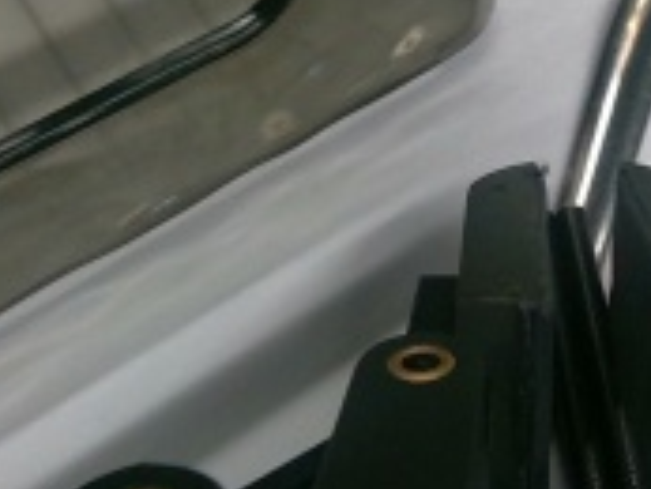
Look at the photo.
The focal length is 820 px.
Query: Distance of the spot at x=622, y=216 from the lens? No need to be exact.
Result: The spot at x=622, y=216 sits about 9cm away.
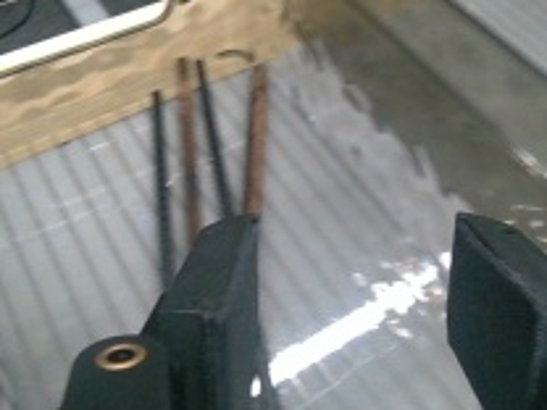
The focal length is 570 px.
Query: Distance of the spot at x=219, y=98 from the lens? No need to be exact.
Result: The spot at x=219, y=98 sits about 27cm away.
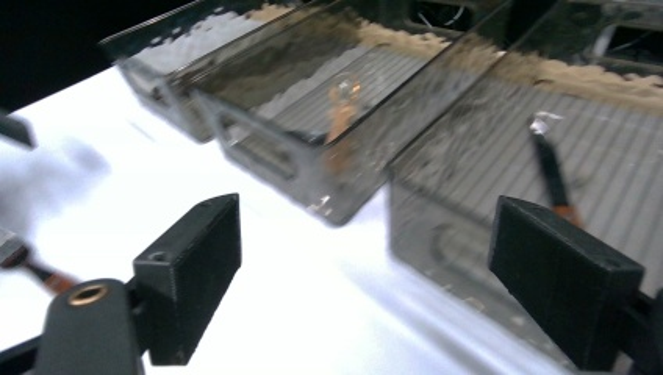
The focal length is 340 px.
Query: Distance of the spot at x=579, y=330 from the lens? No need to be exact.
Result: The spot at x=579, y=330 sits about 7cm away.
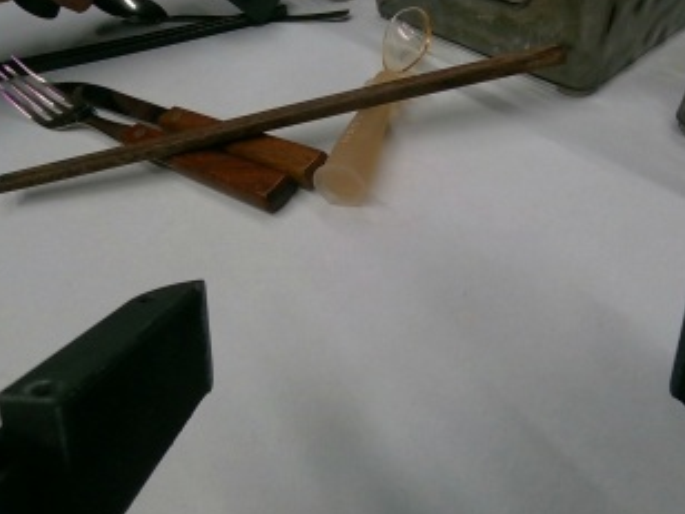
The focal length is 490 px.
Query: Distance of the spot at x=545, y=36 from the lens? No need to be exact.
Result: The spot at x=545, y=36 sits about 20cm away.
